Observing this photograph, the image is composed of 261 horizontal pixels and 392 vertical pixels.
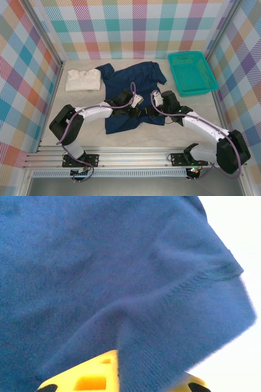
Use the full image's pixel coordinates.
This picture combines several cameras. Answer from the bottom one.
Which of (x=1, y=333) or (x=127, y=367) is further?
(x=1, y=333)

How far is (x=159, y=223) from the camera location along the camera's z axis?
18.6 cm

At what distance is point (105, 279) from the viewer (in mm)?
163

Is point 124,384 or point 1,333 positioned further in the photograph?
point 1,333

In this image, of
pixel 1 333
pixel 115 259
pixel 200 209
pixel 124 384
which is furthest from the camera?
pixel 200 209

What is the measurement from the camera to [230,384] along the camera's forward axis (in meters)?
0.195

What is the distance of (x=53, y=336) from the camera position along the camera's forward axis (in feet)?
0.468

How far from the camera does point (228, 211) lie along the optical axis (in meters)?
0.230

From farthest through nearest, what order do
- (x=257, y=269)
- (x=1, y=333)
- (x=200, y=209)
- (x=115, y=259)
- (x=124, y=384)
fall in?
(x=257, y=269) > (x=200, y=209) > (x=115, y=259) > (x=1, y=333) > (x=124, y=384)

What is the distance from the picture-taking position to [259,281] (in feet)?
0.758

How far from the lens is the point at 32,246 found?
0.145m

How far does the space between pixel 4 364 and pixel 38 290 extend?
2.05 inches

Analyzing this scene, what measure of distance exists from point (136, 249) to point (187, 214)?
2.28 inches

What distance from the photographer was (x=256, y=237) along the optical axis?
0.240m

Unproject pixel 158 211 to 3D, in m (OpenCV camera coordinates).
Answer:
(0.026, -0.077, 0.189)

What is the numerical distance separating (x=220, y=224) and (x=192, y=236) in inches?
2.73

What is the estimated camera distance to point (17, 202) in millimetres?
146

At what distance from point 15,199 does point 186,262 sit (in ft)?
0.450

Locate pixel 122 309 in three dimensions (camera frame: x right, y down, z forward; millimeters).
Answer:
(-5, 11, 146)

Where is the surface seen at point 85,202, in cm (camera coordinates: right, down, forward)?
(-3.7, -7.6, 16.7)

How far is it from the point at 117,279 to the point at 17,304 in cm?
7.5

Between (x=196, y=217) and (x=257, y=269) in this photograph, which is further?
(x=257, y=269)

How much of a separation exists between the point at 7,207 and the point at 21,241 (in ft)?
0.093
